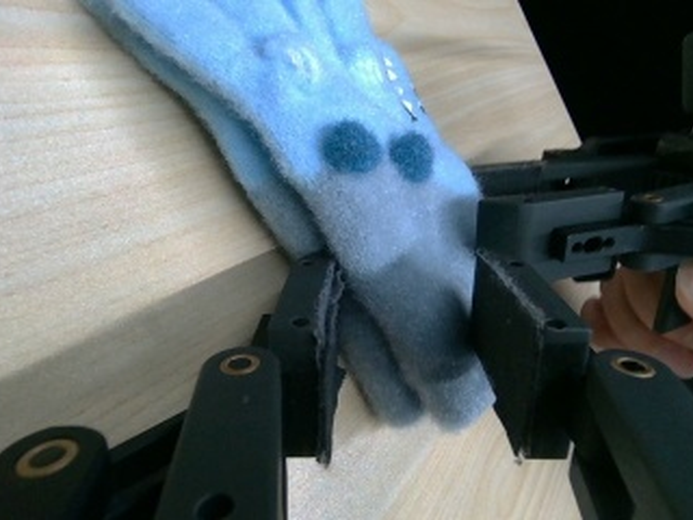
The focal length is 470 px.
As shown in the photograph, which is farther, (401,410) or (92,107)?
(401,410)

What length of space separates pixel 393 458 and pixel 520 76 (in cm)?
25.5

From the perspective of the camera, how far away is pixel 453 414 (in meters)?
0.110

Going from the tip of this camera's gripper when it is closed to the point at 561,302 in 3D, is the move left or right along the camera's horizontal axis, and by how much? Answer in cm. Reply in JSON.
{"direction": "right", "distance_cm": 2.0}

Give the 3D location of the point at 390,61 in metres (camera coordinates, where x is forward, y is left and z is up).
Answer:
(0.128, -0.012, 0.054)

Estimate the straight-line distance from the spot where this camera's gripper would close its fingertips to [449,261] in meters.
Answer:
0.015

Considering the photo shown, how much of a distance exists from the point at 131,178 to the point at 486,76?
0.674 feet

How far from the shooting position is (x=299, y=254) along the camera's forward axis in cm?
10.8

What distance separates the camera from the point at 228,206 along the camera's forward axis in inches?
4.08

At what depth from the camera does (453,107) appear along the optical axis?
20.3 centimetres

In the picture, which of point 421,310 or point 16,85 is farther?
point 421,310

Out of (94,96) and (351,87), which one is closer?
(94,96)

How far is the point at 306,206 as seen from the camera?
4.09 inches

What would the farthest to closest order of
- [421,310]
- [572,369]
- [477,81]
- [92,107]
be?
1. [477,81]
2. [421,310]
3. [92,107]
4. [572,369]

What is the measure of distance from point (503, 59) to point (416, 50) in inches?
4.17

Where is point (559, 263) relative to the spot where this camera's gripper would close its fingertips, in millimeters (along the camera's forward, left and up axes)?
(9, -42, 7)

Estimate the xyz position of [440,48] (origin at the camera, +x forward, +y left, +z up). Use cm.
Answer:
(21.1, -4.3, 9.6)

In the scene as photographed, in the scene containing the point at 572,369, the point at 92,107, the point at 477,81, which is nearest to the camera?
the point at 572,369

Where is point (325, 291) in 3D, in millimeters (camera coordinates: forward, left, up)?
(82, 3, -5)

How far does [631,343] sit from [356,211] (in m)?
0.143

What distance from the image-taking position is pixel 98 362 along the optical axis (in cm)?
7.7

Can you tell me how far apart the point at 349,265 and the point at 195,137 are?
0.043 metres

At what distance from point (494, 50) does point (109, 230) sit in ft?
0.817

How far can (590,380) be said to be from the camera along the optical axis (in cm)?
6.4

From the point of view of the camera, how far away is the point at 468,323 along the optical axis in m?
0.113

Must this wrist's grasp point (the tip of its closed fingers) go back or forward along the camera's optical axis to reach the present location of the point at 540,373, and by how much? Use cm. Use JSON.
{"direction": "back", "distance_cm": 4.4}

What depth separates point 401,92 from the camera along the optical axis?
12.6cm
